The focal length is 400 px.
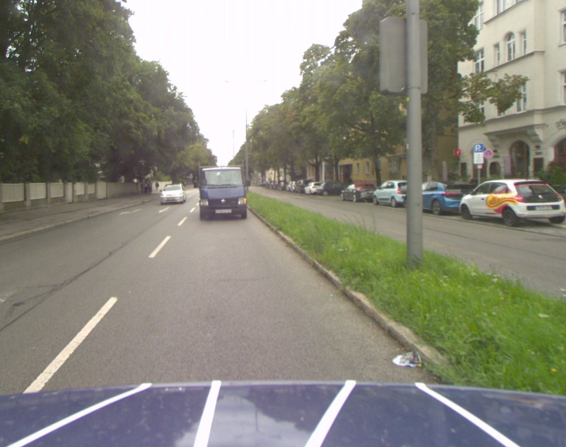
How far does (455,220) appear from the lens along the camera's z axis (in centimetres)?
1816

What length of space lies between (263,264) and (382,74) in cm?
421

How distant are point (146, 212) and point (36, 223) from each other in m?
6.66

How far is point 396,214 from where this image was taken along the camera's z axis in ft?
67.3

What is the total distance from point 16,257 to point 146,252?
3.07 metres

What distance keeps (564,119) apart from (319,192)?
20897mm

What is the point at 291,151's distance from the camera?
60.6 metres

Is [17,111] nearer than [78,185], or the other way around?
[17,111]

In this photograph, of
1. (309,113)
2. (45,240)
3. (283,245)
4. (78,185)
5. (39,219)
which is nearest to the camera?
(283,245)

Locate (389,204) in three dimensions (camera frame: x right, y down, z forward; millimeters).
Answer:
(6502, -1348, 27361)

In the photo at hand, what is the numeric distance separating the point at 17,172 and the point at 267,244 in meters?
16.4

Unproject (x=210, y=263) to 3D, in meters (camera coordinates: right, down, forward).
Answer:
(-1.55, 0.80, 8.07)

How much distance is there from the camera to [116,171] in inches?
1625

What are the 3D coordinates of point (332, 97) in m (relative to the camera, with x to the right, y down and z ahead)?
(3.58, -10.03, 31.73)

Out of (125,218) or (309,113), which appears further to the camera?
(309,113)

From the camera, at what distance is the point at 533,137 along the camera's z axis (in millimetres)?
27179

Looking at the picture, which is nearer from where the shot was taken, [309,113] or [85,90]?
[85,90]

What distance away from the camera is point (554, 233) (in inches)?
552

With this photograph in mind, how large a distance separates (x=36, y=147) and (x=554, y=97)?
98.0ft

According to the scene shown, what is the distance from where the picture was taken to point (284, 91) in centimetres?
4802

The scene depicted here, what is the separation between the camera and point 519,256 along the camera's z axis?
9.68 m

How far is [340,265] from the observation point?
6.70 meters

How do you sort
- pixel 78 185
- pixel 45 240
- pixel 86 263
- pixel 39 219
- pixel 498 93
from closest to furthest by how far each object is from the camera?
pixel 86 263 < pixel 45 240 < pixel 39 219 < pixel 498 93 < pixel 78 185
